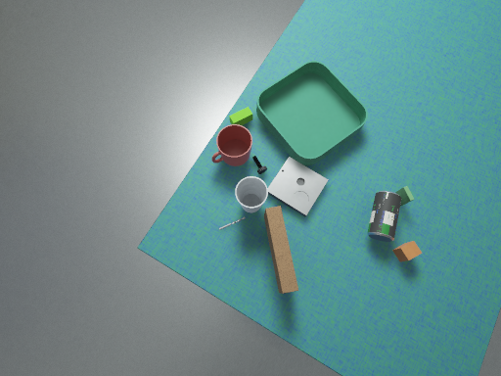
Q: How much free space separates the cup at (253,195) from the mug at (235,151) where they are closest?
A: 7 centimetres
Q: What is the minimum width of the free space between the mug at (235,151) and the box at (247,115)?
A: 3 centimetres
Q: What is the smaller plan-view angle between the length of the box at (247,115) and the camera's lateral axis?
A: 29 deg
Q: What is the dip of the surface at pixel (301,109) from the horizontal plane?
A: 0 deg
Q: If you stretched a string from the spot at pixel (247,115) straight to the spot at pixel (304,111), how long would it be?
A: 18 centimetres
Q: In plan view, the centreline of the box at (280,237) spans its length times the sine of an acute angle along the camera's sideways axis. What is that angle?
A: 11 deg
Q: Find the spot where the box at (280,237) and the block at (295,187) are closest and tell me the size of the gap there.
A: 3 centimetres
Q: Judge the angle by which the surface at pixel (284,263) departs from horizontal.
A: 0 deg
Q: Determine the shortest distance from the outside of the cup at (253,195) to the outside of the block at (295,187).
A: 2 centimetres
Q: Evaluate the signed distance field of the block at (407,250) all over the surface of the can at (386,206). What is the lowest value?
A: 2 centimetres
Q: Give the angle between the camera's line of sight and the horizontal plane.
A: 73 deg
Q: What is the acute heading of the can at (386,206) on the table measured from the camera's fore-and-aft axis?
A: 16 deg
